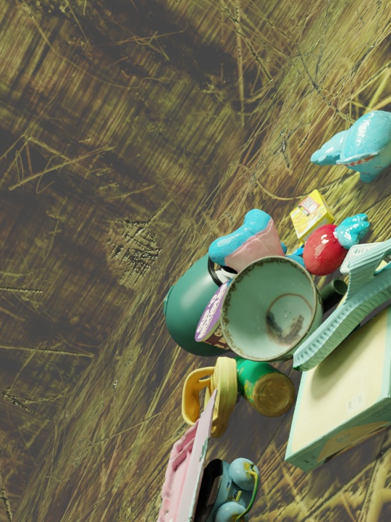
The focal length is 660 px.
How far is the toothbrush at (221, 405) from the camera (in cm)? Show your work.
Edges: (201, 401), (241, 400)
Actual size parallel to the image plane ≈ 7.2 cm
Apparent size = sqrt((241 - 201)^2 + (401 - 400)^2) = 40 px
Distance from the camera = focal length * actual size / apparent size = 660 * 7.2 / 40 = 118.8 cm
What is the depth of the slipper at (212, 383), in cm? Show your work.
Edges: (217, 358), (217, 437)
Actual size parallel to the image plane ≈ 13.1 cm
Apparent size = 437 - 358 = 79 px
Distance from the camera = focal length * actual size / apparent size = 660 * 13.1 / 79 = 109.4 cm
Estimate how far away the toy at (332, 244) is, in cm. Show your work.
Edges: (363, 213), (312, 274)
Actual size parallel to the image plane ≈ 13.0 cm
Apparent size = sqrt((363 - 312)^2 + (274 - 213)^2) = 80 px
Distance from the camera = focal length * actual size / apparent size = 660 * 13.0 / 80 = 107.2 cm
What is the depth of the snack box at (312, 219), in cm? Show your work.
Edges: (293, 226), (326, 205)
Actual size parallel to the image plane ≈ 7.7 cm
Apparent size = sqrt((326 - 293)^2 + (226 - 205)^2) = 39 px
Distance from the camera = focal length * actual size / apparent size = 660 * 7.7 / 39 = 130.3 cm
